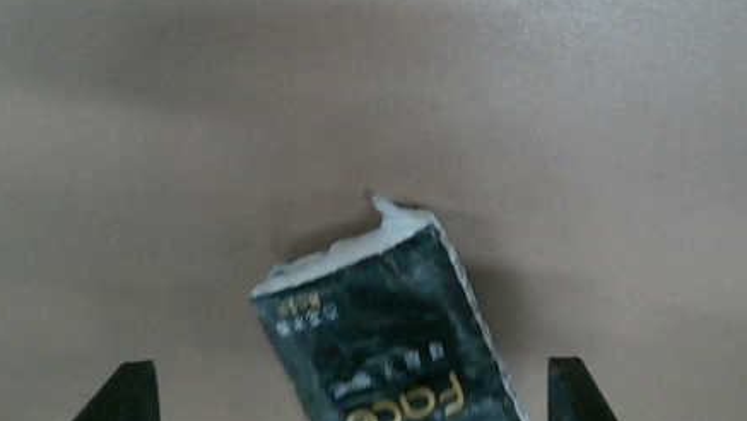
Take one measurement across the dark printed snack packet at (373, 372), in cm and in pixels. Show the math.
Real span ≈ 4.9 cm
Opposite edges: (304, 406), (481, 320)
Apparent span = √((481 - 304)² + (406 - 320)²) = 197 px
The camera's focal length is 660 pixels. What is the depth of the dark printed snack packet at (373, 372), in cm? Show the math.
Depth = focal length × real span / apparent span = 660 × 4.9 / 197 = 16.4 cm
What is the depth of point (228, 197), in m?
0.188
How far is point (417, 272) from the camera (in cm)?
16.0
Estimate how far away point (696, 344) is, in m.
0.196
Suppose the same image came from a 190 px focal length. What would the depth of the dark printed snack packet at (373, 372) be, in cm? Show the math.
Depth = focal length × real span / apparent span = 190 × 4.9 / 197 = 4.7 cm
